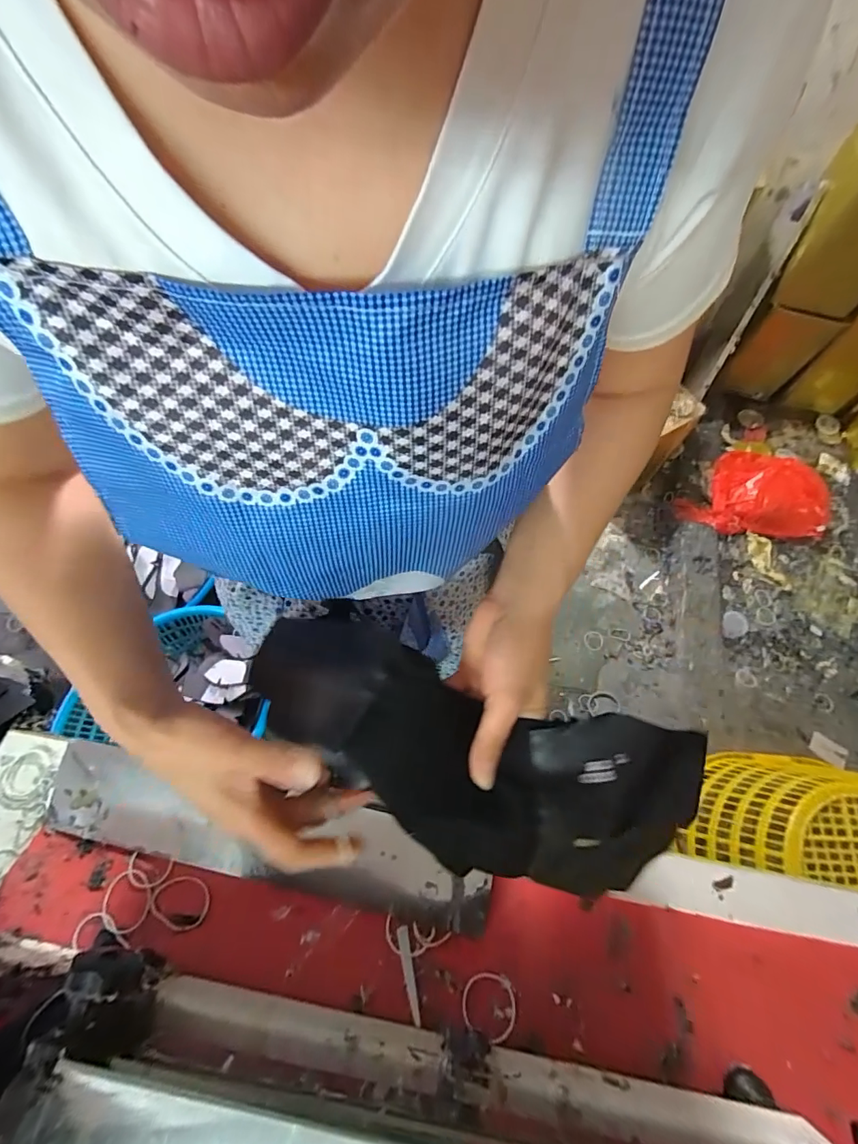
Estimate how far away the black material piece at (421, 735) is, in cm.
30.4
